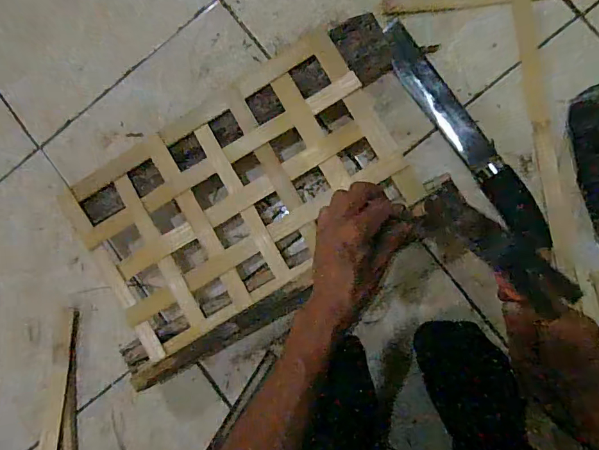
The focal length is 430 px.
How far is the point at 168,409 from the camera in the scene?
0.518m

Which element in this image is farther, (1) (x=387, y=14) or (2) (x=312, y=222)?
(1) (x=387, y=14)

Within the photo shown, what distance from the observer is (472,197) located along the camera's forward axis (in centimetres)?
48.7

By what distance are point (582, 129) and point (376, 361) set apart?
1.120 feet

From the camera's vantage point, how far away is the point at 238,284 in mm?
466

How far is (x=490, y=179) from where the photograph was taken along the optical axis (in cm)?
48.0

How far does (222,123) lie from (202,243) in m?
0.133

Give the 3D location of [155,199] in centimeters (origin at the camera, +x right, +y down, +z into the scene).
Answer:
(-16.1, -2.9, 47.6)

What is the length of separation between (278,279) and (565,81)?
0.386 m

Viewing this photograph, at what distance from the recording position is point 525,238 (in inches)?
18.37

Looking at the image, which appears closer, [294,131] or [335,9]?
[294,131]

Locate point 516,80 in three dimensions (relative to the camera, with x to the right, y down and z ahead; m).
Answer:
(0.243, -0.162, 0.485)

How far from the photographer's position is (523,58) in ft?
1.592

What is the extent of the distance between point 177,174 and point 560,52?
1.467 feet

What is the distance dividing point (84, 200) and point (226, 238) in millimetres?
165

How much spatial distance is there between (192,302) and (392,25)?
394mm

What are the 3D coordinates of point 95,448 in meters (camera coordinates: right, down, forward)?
(-0.250, 0.273, 0.525)

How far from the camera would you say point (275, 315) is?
1.548 ft

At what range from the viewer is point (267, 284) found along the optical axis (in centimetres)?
46.5

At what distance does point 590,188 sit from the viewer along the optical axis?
0.474 metres

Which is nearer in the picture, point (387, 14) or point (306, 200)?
point (306, 200)
